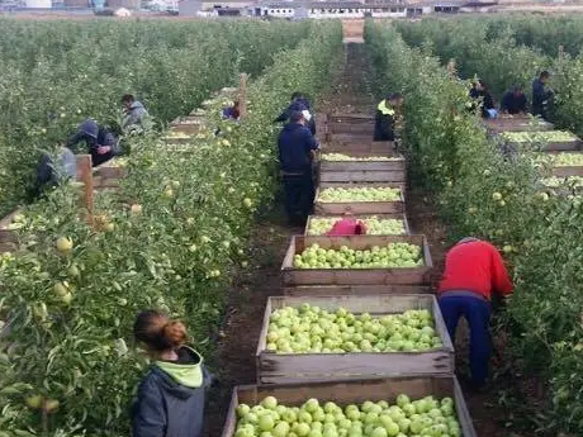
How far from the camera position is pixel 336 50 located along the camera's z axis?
5526 centimetres

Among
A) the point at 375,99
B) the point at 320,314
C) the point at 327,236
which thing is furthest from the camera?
the point at 375,99

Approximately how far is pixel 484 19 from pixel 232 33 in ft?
59.2

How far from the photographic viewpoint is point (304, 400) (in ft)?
20.8

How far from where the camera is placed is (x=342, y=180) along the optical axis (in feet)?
46.4

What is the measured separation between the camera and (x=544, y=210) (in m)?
7.63

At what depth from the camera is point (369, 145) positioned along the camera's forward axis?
681 inches

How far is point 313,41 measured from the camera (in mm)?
39807

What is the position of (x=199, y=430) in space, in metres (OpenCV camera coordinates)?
(-0.60, 1.38, 5.55)

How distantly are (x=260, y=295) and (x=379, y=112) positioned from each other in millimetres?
7883

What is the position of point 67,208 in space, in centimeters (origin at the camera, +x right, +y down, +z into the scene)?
(-133, -6, 519)

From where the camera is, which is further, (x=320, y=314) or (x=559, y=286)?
(x=320, y=314)

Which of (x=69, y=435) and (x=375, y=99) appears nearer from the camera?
(x=69, y=435)

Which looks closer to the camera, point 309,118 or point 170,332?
point 170,332

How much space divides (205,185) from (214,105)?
4072 millimetres

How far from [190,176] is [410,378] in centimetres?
347

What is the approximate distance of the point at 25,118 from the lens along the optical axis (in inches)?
603

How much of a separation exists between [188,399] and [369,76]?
3845 cm

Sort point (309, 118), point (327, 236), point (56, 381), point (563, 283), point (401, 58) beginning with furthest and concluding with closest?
point (401, 58) > point (309, 118) > point (327, 236) > point (563, 283) > point (56, 381)

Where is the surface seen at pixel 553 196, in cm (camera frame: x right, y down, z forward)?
(236, -20, 757)

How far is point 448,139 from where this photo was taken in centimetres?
1414

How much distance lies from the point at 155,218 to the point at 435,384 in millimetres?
2576

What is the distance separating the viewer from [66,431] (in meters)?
4.84
